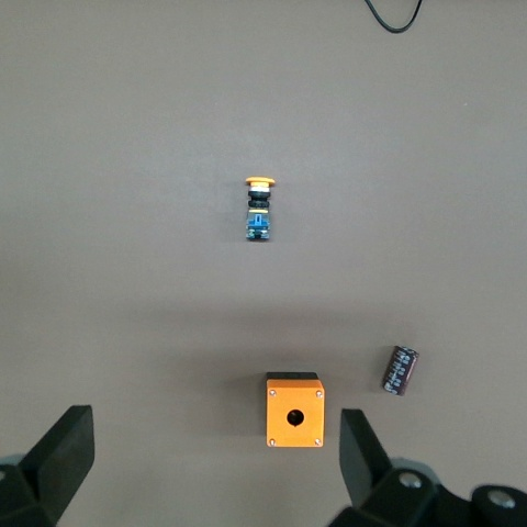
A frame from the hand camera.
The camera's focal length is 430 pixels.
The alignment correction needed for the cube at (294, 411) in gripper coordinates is 2.9 inches right and 6.7 inches down.
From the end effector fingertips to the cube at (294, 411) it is 15.9 inches.
